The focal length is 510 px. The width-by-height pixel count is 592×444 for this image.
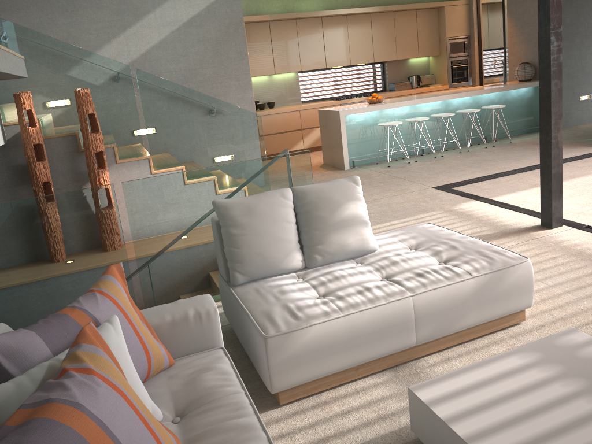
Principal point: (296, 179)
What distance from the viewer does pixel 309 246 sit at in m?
3.07

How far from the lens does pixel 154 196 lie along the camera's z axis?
11.1ft

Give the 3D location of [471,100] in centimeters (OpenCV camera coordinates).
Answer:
(295, -132, 860)

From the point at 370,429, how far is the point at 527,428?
0.69m

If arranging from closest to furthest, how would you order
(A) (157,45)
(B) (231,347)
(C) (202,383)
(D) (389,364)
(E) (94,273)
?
(C) (202,383), (D) (389,364), (B) (231,347), (E) (94,273), (A) (157,45)

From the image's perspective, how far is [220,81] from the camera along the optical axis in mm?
6877

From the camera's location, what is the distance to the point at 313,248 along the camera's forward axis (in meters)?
3.06

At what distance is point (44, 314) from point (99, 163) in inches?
84.0

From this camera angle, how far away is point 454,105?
27.9ft

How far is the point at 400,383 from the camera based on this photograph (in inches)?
99.2

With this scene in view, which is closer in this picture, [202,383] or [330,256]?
[202,383]

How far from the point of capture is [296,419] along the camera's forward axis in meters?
2.34

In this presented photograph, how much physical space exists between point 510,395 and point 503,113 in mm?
7714

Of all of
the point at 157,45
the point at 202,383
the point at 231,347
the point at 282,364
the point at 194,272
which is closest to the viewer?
the point at 202,383

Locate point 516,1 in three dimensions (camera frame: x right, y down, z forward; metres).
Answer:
(4.03, -3.25, 9.33)

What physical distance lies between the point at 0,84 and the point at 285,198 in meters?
3.40

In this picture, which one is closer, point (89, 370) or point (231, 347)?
point (89, 370)

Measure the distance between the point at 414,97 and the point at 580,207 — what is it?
154 inches

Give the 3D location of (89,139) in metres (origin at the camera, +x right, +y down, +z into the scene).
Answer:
(-1.98, -0.38, 4.90)

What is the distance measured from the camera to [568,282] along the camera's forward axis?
336 cm

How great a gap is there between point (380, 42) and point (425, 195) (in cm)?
521

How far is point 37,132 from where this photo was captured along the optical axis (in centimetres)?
475

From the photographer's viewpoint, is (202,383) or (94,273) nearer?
(202,383)
